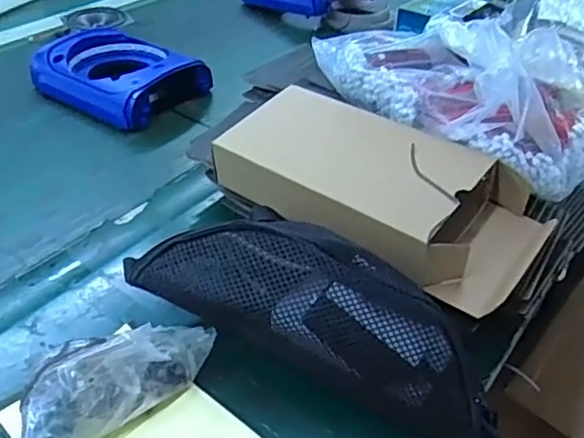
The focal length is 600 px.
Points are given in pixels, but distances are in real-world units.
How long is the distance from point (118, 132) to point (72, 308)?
31.6cm

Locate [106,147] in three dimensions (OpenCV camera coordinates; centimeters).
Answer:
(-23.8, -9.1, 75.8)

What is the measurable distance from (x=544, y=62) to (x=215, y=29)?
0.67 meters

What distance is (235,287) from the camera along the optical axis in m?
0.46

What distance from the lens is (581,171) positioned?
512 millimetres

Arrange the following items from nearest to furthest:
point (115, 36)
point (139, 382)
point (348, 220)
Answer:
point (139, 382) → point (348, 220) → point (115, 36)

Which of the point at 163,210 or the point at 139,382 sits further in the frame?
the point at 163,210

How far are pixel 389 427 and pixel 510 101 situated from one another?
0.28 m

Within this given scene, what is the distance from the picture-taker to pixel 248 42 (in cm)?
103.8

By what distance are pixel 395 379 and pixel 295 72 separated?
0.38 metres

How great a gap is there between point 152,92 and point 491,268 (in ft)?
1.61

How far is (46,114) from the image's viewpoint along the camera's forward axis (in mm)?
819

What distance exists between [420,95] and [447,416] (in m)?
0.28

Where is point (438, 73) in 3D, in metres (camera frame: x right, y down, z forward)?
(0.141, -0.140, 0.579)

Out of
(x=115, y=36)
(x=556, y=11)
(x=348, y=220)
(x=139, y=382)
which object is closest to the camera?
(x=139, y=382)

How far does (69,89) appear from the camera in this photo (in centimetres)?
78.9

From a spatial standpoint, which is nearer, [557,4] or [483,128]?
[483,128]

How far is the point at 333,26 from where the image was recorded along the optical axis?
1.03 m

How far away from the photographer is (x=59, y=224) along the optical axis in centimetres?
63.0

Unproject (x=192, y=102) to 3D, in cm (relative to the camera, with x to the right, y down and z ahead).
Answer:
(-14.1, -16.6, 84.4)

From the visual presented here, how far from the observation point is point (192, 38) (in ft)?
3.52

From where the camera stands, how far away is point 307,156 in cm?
54.1

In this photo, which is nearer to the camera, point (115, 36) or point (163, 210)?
point (163, 210)
